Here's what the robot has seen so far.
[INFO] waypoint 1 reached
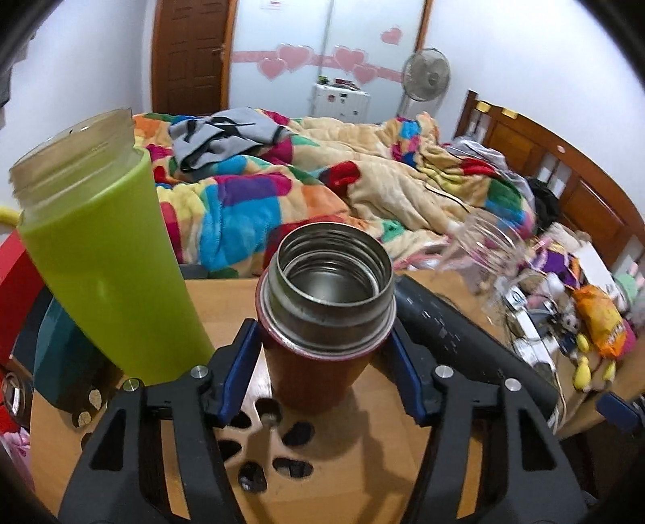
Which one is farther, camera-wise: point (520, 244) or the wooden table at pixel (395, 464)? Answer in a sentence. Point (520, 244) is the more distant one.
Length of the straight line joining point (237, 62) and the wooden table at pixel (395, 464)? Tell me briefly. ~2179 mm
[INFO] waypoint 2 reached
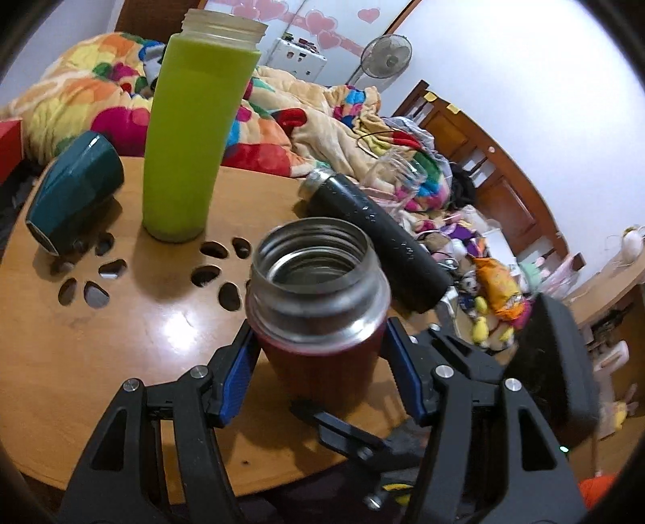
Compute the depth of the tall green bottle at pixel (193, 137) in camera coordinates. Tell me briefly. Roughly 126 mm from the viewpoint.
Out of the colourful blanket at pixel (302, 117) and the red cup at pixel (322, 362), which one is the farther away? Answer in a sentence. The more distant is the colourful blanket.
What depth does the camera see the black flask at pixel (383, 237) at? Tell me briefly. Roughly 265 mm from the viewpoint.
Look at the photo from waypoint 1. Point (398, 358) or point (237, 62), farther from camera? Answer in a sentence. Point (237, 62) is the more distant one.
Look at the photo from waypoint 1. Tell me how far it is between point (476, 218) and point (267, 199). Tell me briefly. Just about 336 mm.
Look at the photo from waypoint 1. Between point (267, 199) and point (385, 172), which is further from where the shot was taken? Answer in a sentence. The more distant is point (385, 172).
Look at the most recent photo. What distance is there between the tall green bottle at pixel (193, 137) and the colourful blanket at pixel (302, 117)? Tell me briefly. About 533 mm, straight-line.
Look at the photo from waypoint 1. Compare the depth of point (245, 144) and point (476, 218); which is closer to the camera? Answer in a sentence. Point (476, 218) is the nearer one.
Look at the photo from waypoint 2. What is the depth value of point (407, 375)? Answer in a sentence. That's 81 mm.
